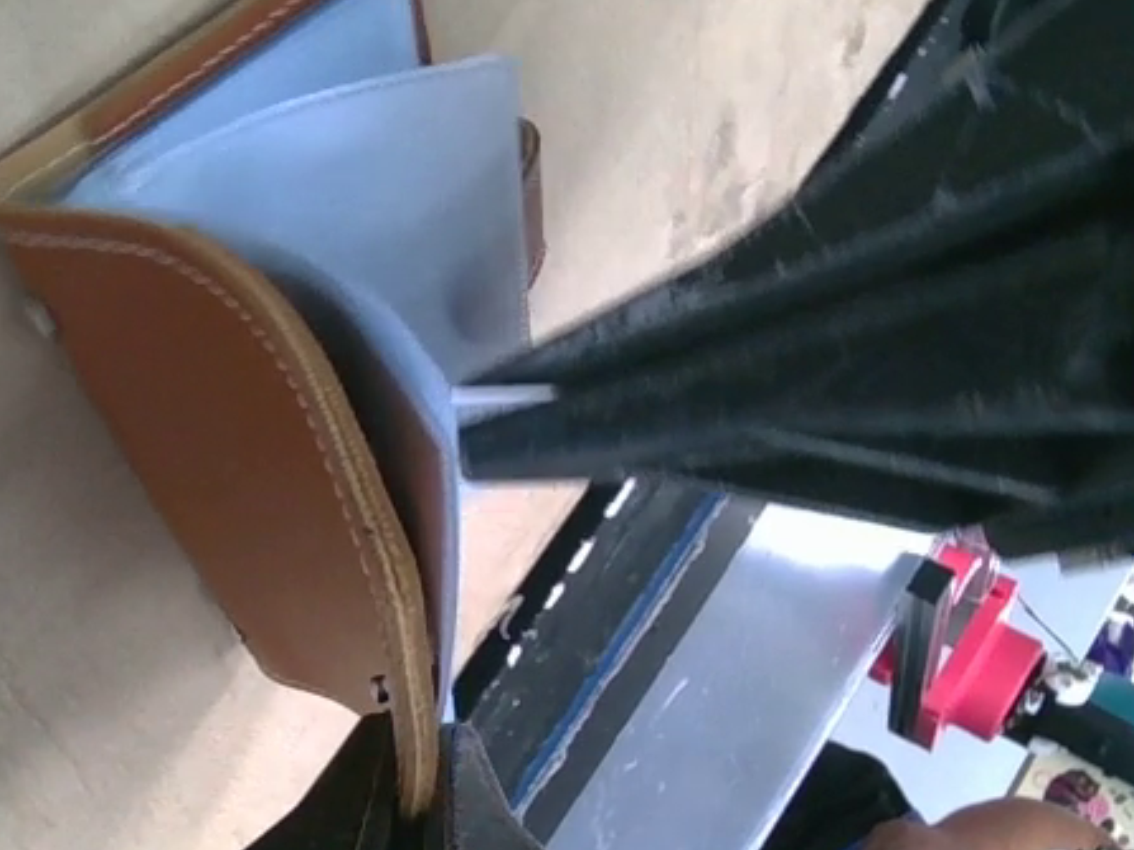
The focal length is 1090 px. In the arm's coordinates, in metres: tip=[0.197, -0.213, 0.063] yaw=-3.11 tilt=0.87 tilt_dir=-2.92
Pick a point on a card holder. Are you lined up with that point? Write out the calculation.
Card holder: pixel (189, 249)
Where the gripper would land if lowered vertically: (150, 558)
Gap right in the picture ≈ -0.011 m (as if seen from straight overhead; perspective puts the point's pixel right of the landing spot)
Gap up in the picture ≈ 0.068 m
Picture right, in the arm's axes = (cos(yaw), sin(yaw)) = (cos(-3.11), sin(-3.11)) = (-1.000, -0.032)
Picture up, in the arm's axes = (-sin(yaw), cos(yaw)) = (0.032, -1.000)
Move = gap right × picture right + gap up × picture up = -0.011 × (-1.000, -0.032) + 0.068 × (0.032, -1.000) = (0.013, -0.068) m
Goal = tip + move = (0.197, -0.213) + (0.013, -0.068) = (0.210, -0.281) m
Length of the move = √(0.013² + (-0.068)²) = 0.069 m
Lined up (within 0.02 m)? 0.069 ≥ 0.02, so no
